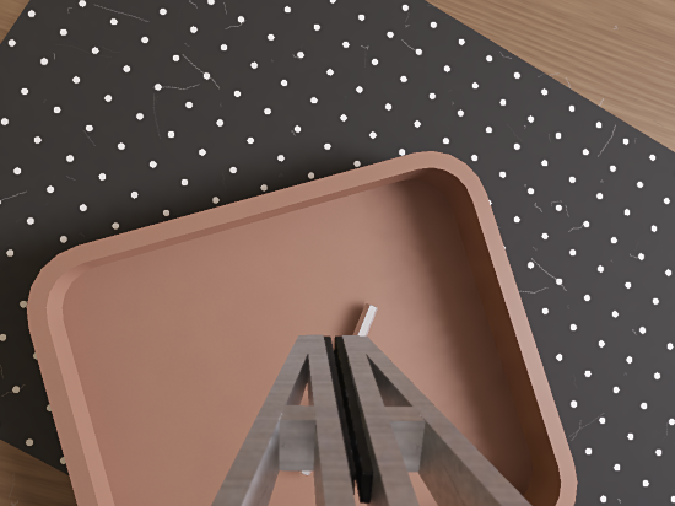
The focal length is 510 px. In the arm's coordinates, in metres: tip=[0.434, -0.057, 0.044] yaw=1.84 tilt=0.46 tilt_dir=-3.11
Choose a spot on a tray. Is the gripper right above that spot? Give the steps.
Tray: pixel (225, 322)
Going straight down, the gripper lands at: (272, 325)
Gap right in the image ≈ -0.019 m
Gap up in the image ≈ 0.001 m
Image right, in the arm's axes = (cos(yaw), sin(yaw)) = (cos(1.84), sin(1.84)) = (-0.266, 0.964)
Image up, in the arm's axes = (-sin(yaw), cos(yaw)) = (-0.964, -0.266)
Move = gap right · image right + gap up · image up = -0.019 · (-0.266, 0.964) + 0.001 · (-0.964, -0.266) = (0.004, -0.019) m
Goal = tip + move = (0.434, -0.057) + (0.004, -0.019) = (0.438, -0.076) m
Length of the move = √(0.004² + (-0.019)²) = 0.019 m
Lined up (within 0.02 m)? 0.019 < 0.02, so yes
